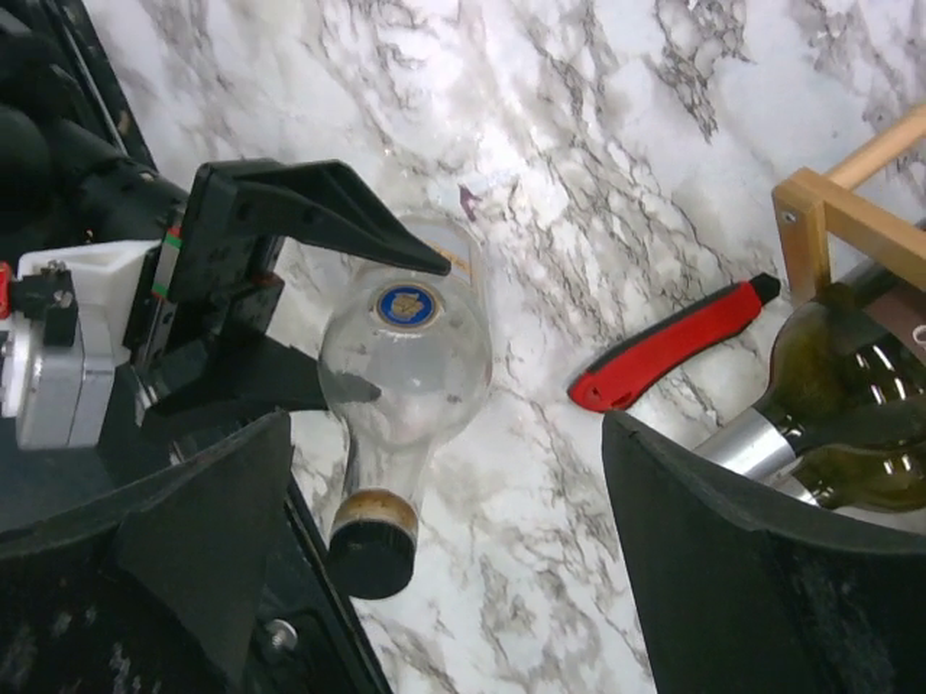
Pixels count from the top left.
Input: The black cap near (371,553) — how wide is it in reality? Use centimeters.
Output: Roughly 2.7 centimeters
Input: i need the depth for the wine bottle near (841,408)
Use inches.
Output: Roughly 9.1 inches
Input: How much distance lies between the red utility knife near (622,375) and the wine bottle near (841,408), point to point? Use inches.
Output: Roughly 6.5 inches
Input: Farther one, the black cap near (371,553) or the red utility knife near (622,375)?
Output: The red utility knife
